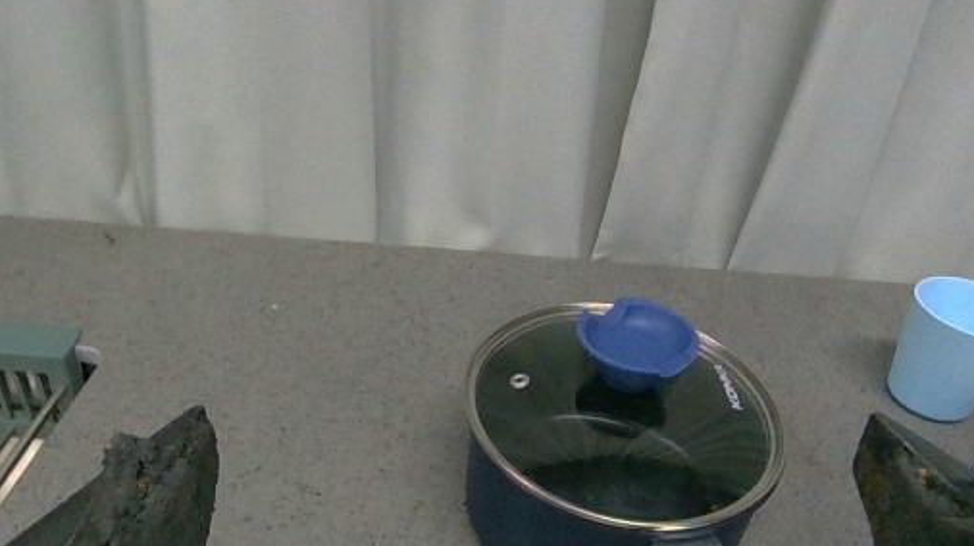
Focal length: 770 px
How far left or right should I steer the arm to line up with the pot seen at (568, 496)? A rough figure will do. right: 4cm
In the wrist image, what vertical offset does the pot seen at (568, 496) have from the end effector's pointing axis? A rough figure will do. down: 20cm
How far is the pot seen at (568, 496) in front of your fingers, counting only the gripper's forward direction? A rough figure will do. about 19cm
